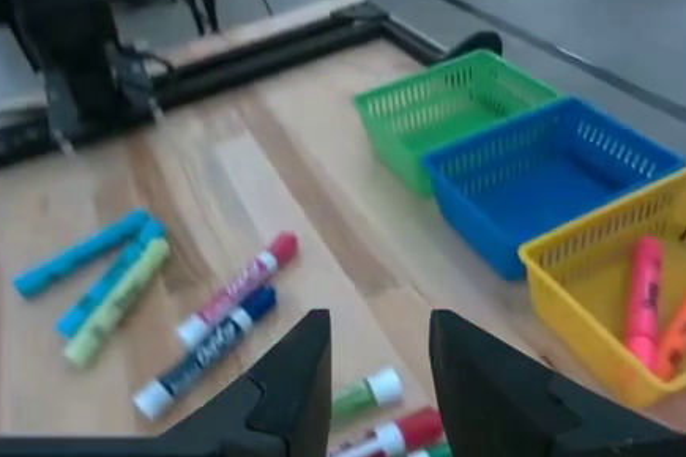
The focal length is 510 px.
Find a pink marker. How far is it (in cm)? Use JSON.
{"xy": [275, 257], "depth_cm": 40.4}
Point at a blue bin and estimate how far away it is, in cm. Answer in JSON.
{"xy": [524, 175], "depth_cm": 44.5}
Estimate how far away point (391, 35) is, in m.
0.660
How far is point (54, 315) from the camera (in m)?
0.409
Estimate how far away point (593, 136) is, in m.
0.415
